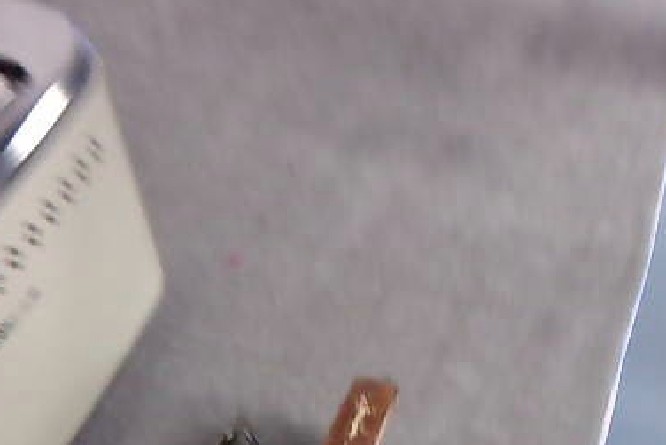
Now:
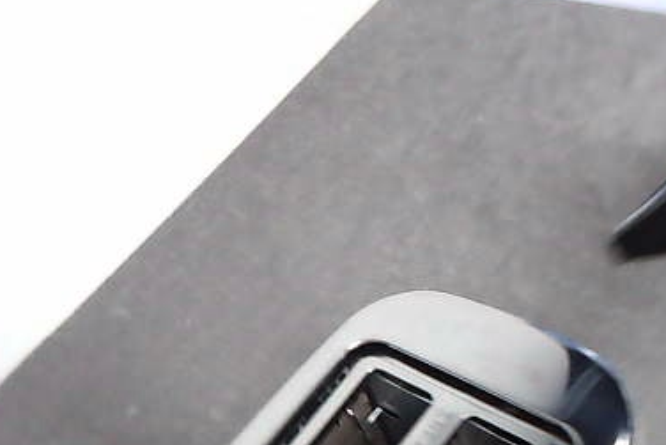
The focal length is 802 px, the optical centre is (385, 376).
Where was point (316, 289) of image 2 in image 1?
out of view
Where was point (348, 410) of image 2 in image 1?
out of view
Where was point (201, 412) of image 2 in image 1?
out of view
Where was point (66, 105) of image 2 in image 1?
out of view
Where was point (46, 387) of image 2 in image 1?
out of view
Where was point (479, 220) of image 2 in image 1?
hidden
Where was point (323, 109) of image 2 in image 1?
out of view
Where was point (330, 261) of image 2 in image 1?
out of view
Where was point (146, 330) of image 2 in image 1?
out of view
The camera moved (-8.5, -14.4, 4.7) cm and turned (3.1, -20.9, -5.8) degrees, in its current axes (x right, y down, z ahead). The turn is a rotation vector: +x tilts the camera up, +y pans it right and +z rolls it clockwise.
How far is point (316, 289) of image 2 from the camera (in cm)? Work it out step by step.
Match in image 1: out of view, so can't triangulate
Estimated depth ~ 66.0 cm
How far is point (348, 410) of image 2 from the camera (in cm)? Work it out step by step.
Match in image 1: out of view, so can't triangulate
Estimated depth ~ 37.3 cm
